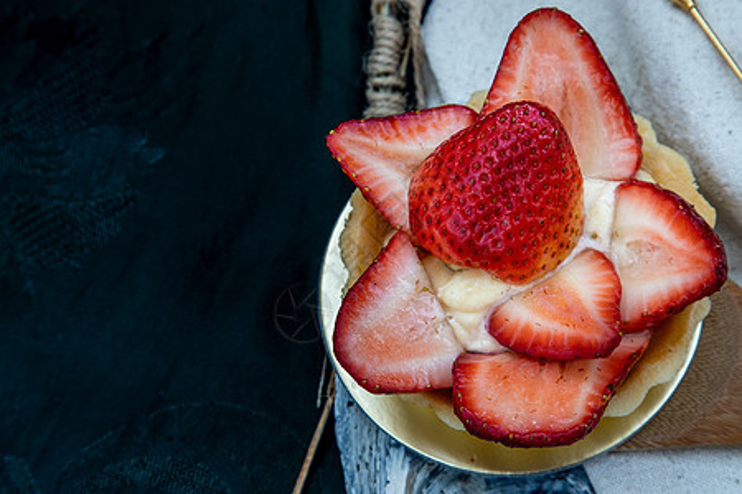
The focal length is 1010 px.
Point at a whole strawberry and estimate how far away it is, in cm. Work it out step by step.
Position in the image: (502, 195)
Endpoints: (431, 252), (568, 139)
Span in the image = √((568 - 431)² + (252 - 139)²) = 178 px
Real span ≈ 3.7 cm
Depth = focal length · real span / span in the image = 1010 · 3.7 / 178 = 21.0 cm
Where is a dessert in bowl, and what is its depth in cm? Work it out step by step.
Position in the image: (523, 251)
Endpoints: (483, 438), (572, 20)
Span in the image = √((572 - 483)² + (438 - 20)²) = 427 px
Real span ≈ 9.4 cm
Depth = focal length · real span / span in the image = 1010 · 9.4 / 427 = 22.2 cm
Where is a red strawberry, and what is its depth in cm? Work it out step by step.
Position in the image: (538, 394)
Endpoints: (454, 409), (637, 359)
Span in the image = √((637 - 454)² + (409 - 359)²) = 190 px
Real span ≈ 4.1 cm
Depth = focal length · real span / span in the image = 1010 · 4.1 / 190 = 21.8 cm
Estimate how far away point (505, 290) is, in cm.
22.4
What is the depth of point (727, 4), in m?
0.256
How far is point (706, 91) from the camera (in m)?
0.259
